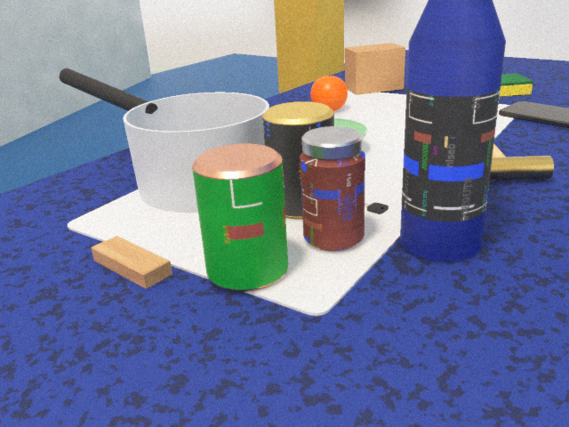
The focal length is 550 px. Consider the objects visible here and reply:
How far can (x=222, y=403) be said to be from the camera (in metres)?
0.359

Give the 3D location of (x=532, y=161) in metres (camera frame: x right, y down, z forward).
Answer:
(0.288, -0.060, 0.637)

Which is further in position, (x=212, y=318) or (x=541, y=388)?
(x=212, y=318)

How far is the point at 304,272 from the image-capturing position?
0.492 m

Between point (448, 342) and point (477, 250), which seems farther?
point (477, 250)

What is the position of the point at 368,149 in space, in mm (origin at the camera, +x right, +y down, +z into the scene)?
(118, -91, 775)

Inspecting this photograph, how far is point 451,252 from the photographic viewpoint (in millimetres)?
492

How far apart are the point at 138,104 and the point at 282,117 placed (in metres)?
0.239

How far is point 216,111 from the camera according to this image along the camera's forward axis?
731 millimetres

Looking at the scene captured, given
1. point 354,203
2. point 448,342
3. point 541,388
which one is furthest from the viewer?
point 354,203

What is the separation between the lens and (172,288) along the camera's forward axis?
48.4cm

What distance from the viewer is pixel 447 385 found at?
1.189 ft

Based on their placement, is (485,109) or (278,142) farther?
(278,142)

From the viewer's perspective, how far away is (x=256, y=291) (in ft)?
1.538

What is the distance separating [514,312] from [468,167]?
122 mm

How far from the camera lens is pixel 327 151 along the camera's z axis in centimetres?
47.6

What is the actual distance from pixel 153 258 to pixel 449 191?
268mm

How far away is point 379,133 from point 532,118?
240 millimetres

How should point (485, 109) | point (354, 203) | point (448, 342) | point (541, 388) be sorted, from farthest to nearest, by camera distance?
point (354, 203) → point (485, 109) → point (448, 342) → point (541, 388)

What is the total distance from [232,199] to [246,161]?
0.114ft

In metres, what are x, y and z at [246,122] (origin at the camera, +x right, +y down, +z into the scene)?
(-0.041, -0.099, 0.596)

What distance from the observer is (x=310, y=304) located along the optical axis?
1.468 ft

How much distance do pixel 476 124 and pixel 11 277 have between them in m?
0.438
